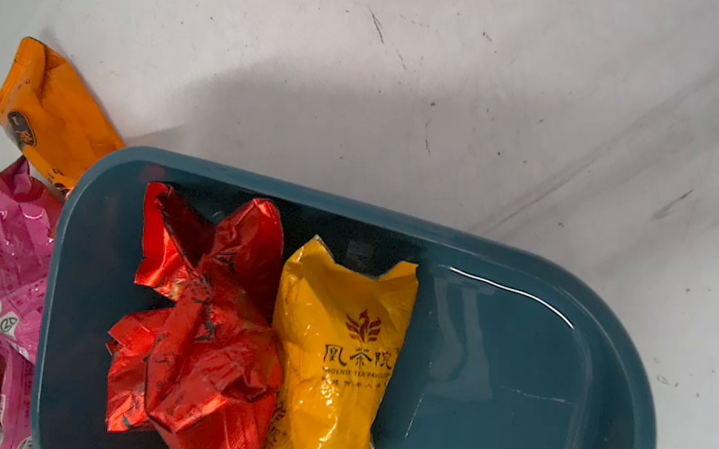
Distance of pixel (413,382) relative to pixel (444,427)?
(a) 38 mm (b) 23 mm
(b)
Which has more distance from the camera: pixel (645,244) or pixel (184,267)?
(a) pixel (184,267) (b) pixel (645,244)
(a)
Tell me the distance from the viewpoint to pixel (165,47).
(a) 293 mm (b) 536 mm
(a)
